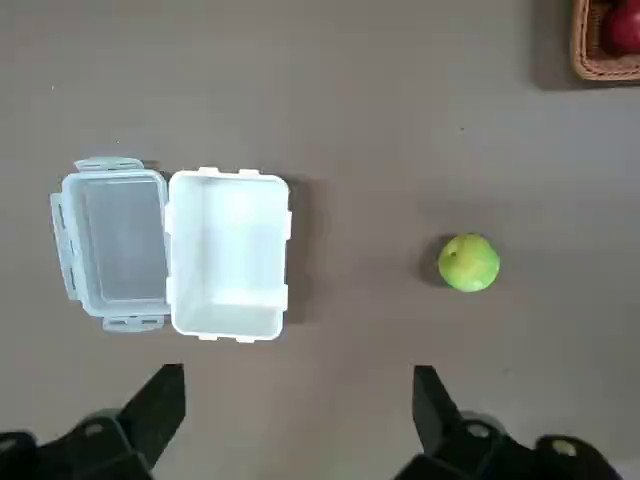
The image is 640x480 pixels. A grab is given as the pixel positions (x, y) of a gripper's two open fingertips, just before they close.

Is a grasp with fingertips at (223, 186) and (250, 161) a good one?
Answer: No

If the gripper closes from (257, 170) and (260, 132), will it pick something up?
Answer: No

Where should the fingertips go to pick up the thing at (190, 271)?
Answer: [[236, 155], [236, 192]]

